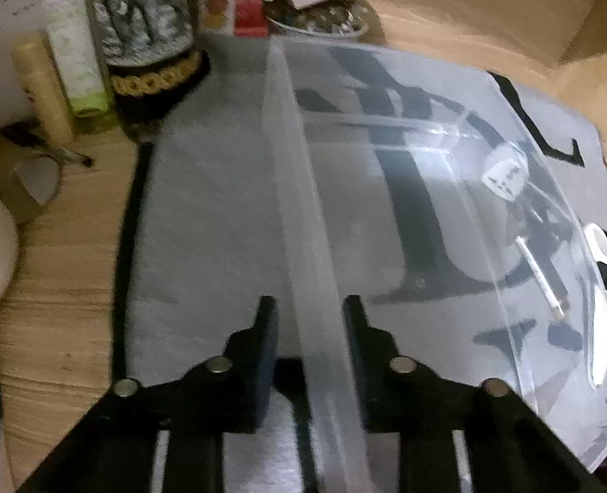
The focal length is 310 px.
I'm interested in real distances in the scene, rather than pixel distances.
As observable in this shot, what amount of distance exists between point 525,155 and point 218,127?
0.21 metres

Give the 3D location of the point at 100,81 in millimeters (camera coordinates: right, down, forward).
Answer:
(-150, -117, 169)

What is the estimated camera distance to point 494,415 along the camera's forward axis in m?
0.06

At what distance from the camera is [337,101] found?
7.33 inches

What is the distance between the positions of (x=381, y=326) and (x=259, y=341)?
3.70 inches

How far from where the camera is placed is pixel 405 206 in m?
0.20

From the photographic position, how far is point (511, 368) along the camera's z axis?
16.2cm

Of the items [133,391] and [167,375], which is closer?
[133,391]

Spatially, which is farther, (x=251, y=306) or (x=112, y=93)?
(x=112, y=93)

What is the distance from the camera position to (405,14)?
0.30 meters

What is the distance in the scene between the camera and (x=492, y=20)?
0.30 metres

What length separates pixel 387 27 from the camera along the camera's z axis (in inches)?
12.59

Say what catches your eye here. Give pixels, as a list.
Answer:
- clear plastic bin (412, 214)

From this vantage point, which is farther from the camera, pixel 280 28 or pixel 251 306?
pixel 280 28

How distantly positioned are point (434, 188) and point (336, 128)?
3.34 inches

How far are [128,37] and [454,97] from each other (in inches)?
8.63

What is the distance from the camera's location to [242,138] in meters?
0.20

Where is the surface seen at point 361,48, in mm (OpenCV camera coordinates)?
(33, -112, 149)
